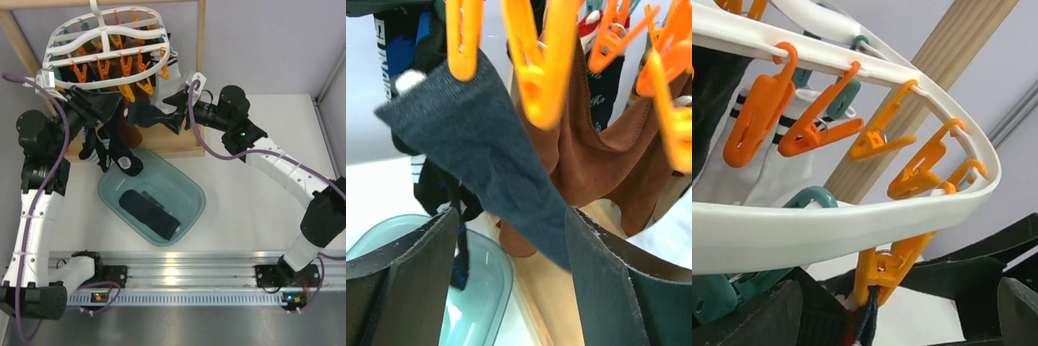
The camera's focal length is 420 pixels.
Estimate how far the orange clip seen at (884,273) sits to the left or right of the gripper tips. I need it in cm. Left 0.6 cm.
